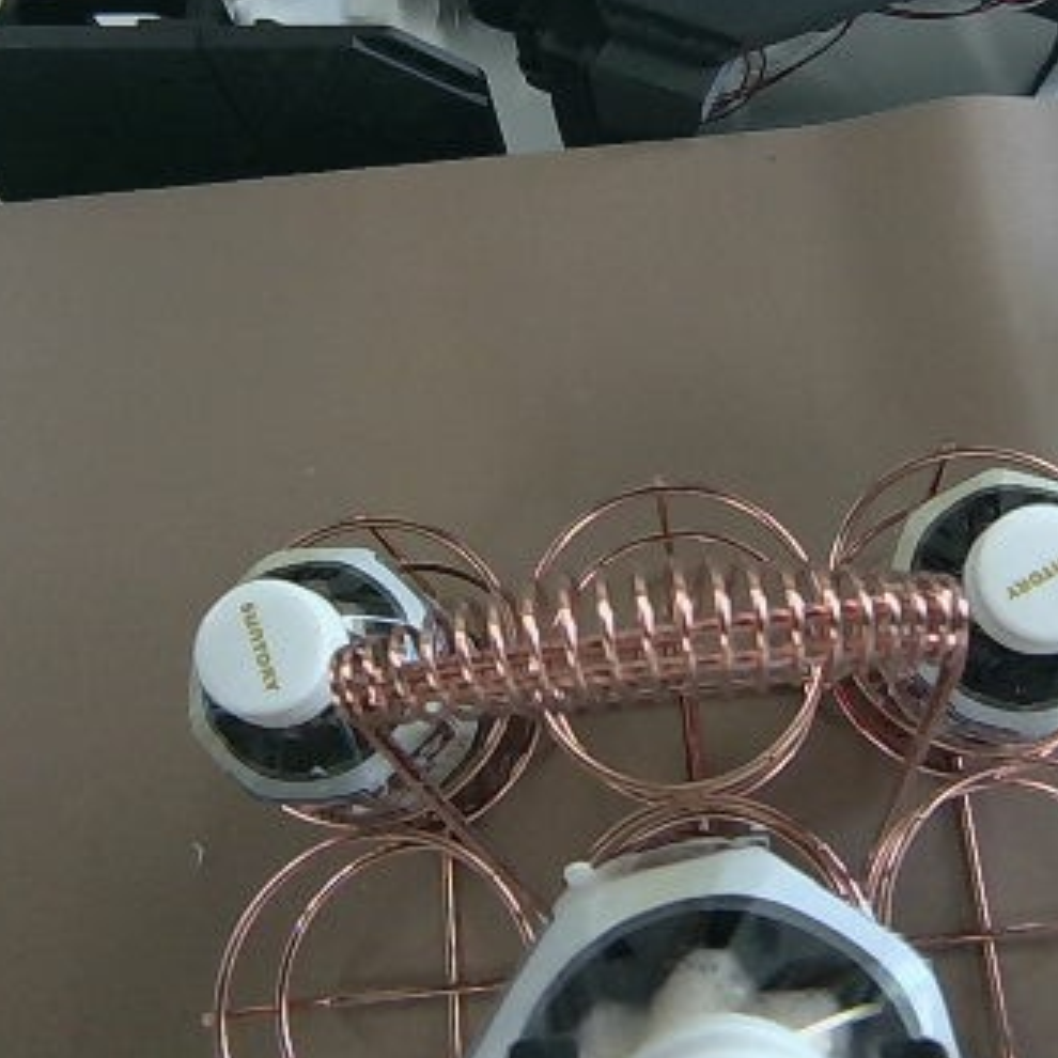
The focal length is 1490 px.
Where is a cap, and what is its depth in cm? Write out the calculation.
Position in the image: (1040, 565)
Opposite edges: (1041, 504), (1041, 652)
Span in pixels = 652 - 504 = 148 px
True span ≈ 3.1 cm
Depth = focal length · true span / span in pixels = 1490 · 3.1 / 148 = 31.2 cm
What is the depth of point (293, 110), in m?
0.624
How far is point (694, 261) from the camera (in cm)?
58.5
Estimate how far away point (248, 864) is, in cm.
51.1
